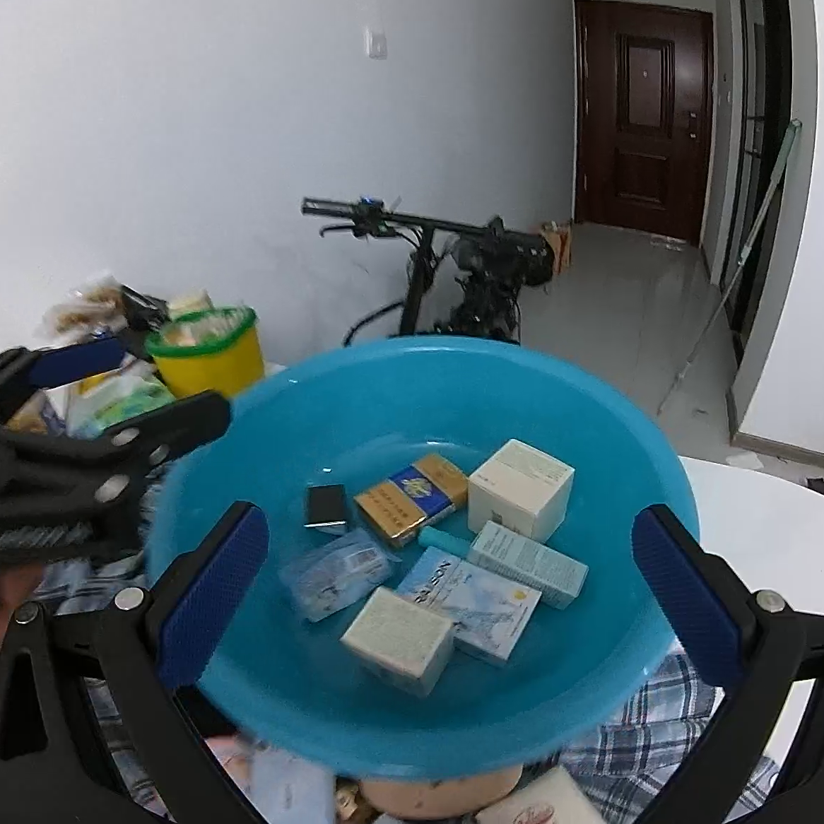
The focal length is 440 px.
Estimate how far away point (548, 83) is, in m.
2.338
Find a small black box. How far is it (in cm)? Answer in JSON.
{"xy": [327, 507], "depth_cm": 31.6}
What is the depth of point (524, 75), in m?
1.959
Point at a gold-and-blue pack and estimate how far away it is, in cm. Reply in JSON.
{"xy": [410, 499], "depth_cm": 33.3}
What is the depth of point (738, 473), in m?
0.357
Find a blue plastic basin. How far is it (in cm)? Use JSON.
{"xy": [598, 418], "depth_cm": 31.4}
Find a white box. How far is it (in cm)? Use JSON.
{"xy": [520, 488], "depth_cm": 29.1}
